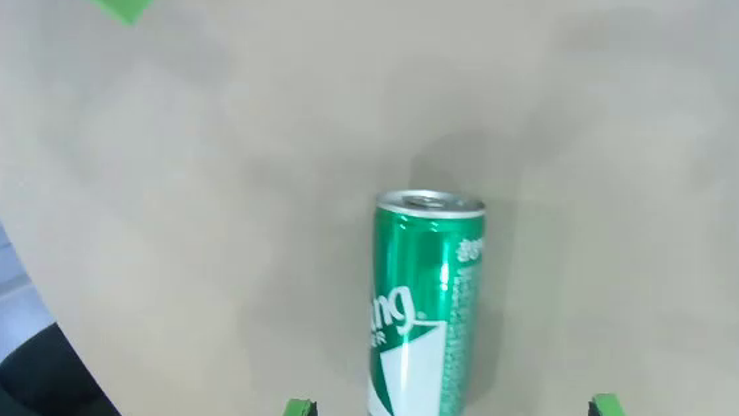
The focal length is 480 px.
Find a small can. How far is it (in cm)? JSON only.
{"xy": [428, 231], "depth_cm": 20.1}
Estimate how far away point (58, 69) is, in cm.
28.0
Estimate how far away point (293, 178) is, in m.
0.260
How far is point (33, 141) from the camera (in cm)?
30.6
